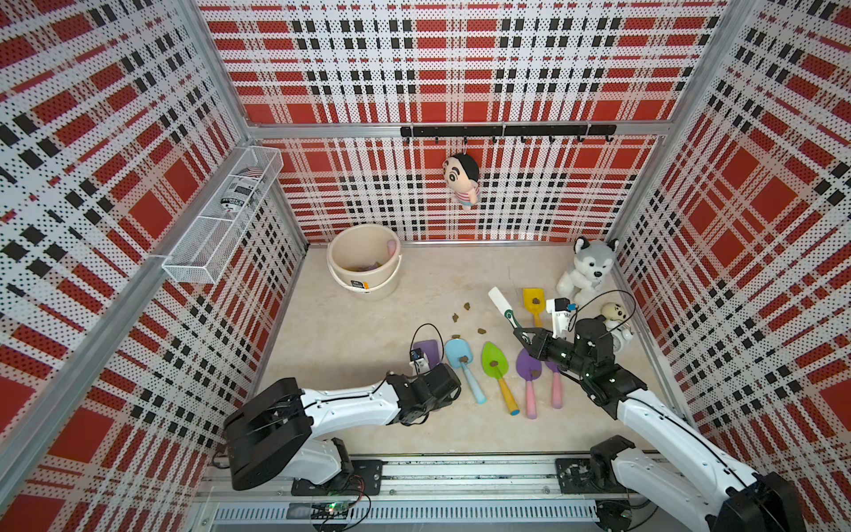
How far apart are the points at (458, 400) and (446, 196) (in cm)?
66.6
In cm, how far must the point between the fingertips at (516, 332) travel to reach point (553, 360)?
12.2
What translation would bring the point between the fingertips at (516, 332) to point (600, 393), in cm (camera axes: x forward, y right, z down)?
-21.0, 10.7, 7.5
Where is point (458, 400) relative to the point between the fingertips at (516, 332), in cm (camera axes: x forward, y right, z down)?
6.8, -13.9, 19.5
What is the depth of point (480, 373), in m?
0.92
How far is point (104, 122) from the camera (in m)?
0.55
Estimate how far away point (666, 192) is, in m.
0.97
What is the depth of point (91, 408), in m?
0.52
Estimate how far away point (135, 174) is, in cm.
60.1
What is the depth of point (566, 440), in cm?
81.6
